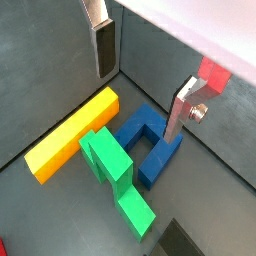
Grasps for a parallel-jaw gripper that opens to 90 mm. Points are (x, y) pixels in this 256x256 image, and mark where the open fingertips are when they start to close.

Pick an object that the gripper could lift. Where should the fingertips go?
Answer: [[84, 158], [139, 167]]

